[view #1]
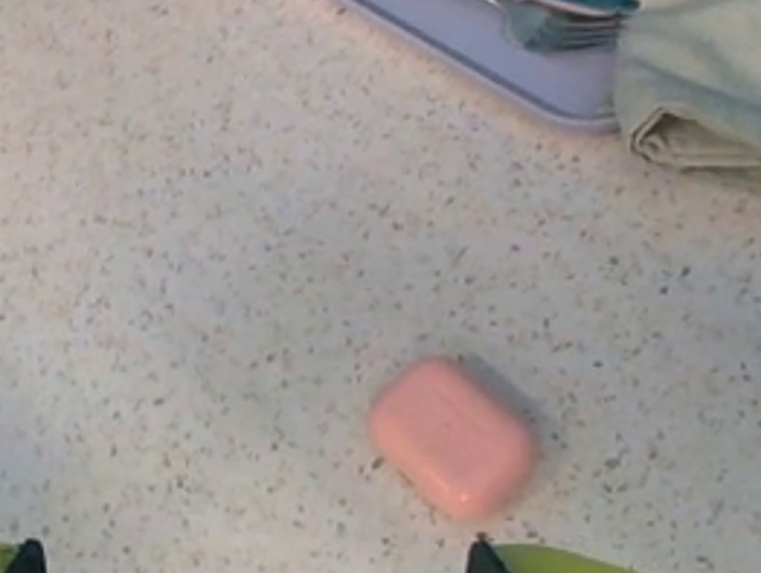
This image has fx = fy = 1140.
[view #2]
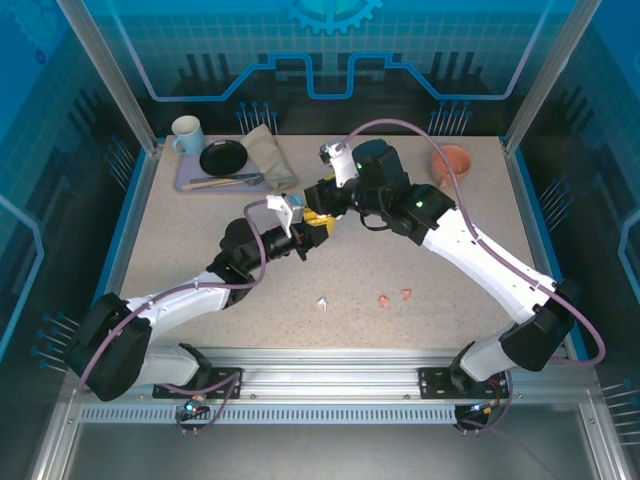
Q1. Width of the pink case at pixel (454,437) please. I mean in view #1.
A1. 2.3 inches

